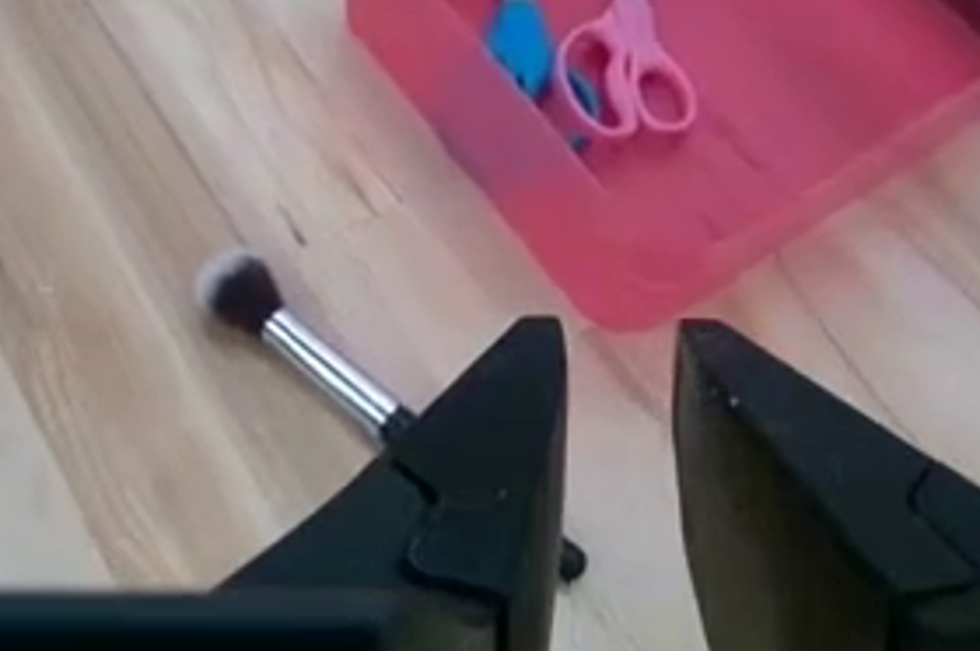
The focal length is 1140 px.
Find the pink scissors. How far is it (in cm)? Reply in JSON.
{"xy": [642, 82], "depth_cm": 43.2}
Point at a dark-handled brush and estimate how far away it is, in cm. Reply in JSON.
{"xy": [239, 292], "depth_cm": 33.8}
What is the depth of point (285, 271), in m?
0.36
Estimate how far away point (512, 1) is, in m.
0.44
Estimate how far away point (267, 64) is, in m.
0.41
